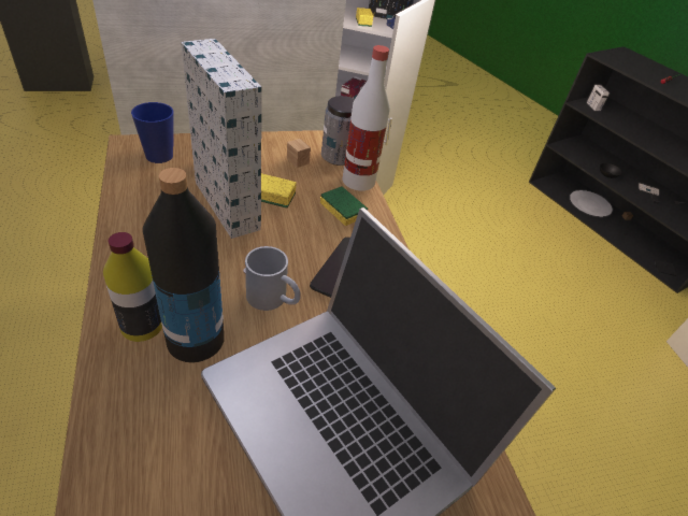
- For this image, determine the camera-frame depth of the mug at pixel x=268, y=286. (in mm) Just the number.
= 809
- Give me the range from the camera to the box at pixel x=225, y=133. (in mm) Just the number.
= 811
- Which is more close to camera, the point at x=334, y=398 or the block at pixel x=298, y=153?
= point at x=334, y=398
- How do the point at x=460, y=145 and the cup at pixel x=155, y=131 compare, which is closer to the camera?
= cup at pixel x=155, y=131
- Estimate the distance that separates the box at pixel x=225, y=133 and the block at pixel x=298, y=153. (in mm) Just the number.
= 334
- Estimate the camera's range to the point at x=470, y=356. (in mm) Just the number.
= 619
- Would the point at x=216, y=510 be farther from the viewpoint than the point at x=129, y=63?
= no
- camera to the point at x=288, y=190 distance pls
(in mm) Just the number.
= 1043
